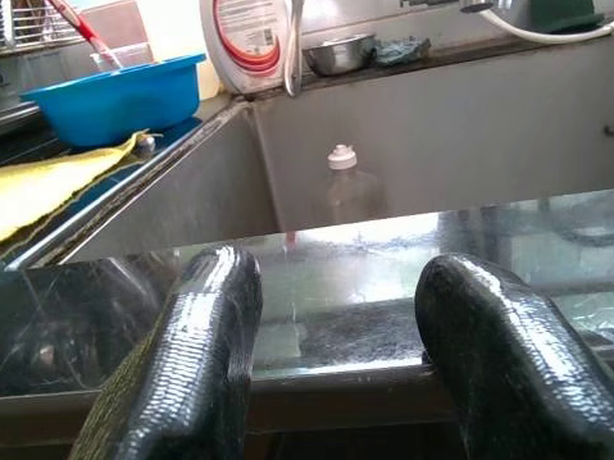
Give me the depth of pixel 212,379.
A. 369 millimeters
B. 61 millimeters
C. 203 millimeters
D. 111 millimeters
B.
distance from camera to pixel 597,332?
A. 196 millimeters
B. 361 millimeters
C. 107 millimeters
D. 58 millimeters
C.
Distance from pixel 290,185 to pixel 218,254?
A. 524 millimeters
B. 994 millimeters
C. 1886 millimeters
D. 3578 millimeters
A.
